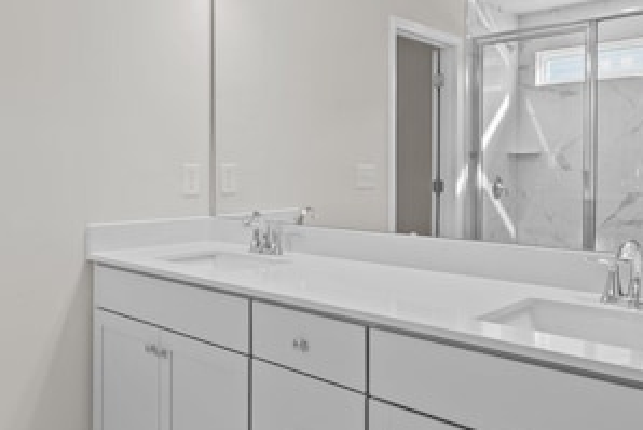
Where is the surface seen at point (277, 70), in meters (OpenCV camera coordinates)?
(-0.17, -0.55, 2.40)

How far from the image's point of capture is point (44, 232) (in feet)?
6.88

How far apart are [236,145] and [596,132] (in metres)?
1.36

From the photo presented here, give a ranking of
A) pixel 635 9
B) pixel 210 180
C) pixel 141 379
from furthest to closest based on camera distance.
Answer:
pixel 210 180, pixel 141 379, pixel 635 9

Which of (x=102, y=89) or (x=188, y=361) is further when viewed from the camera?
(x=102, y=89)

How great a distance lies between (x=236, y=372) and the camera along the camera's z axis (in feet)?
5.50

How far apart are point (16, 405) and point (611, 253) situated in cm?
181

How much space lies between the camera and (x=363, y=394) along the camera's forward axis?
4.57 feet

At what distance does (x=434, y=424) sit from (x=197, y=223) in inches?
60.0

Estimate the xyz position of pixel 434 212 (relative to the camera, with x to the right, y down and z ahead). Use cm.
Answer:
(34, -1, 200)

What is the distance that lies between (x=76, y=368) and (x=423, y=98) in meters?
1.48

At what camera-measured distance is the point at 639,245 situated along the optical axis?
157cm

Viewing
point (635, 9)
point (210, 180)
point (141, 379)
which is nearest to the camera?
point (635, 9)

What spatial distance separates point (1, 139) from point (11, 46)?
29 centimetres

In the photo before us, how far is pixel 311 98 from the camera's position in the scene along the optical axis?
2.31 metres

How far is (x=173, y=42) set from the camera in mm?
2433

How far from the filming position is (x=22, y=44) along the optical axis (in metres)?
2.00

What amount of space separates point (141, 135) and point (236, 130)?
374mm

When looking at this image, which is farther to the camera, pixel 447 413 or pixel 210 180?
pixel 210 180

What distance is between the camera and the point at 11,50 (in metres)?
1.97

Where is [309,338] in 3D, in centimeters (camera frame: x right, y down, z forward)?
(-3, 28, 150)

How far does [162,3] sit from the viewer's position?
2.39 m
